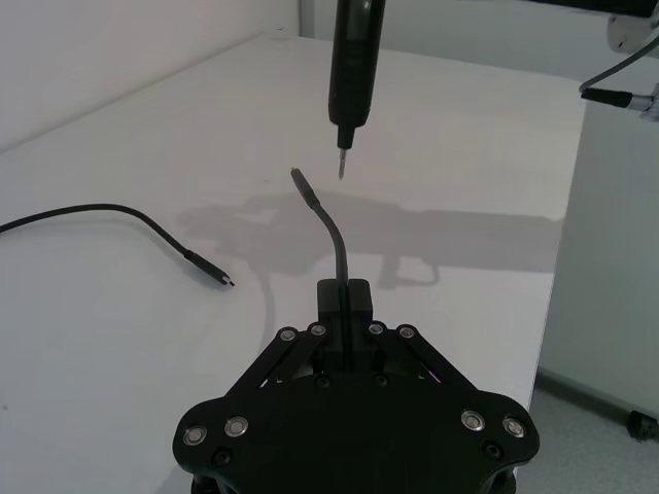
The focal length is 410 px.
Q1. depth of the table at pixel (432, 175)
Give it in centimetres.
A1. It's roughly 37.2 cm from the lens.

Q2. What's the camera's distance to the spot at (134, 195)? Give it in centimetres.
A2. Roughly 34.9 cm.

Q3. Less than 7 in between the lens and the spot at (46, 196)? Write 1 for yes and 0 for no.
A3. 0

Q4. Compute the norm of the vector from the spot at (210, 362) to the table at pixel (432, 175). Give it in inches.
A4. The distance is about 10.0 in.

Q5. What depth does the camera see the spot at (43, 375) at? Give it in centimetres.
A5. It's 22.2 cm away.

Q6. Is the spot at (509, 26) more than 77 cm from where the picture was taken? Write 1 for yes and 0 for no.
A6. 0

